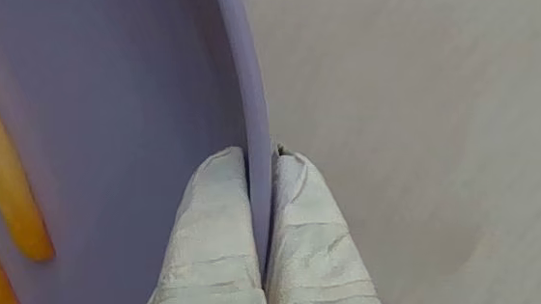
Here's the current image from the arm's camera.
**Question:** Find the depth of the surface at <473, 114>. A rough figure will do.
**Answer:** 8 inches

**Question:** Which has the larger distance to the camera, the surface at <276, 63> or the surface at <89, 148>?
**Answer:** the surface at <276, 63>

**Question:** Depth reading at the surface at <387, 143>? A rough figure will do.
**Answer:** 8 inches

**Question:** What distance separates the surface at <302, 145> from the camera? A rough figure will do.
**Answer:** 8 inches

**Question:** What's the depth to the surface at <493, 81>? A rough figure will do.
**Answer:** 7 inches

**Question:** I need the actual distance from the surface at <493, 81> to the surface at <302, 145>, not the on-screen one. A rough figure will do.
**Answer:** 2 inches

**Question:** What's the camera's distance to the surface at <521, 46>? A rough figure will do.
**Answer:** 7 inches

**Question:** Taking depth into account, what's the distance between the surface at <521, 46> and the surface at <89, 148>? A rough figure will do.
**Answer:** 5 inches

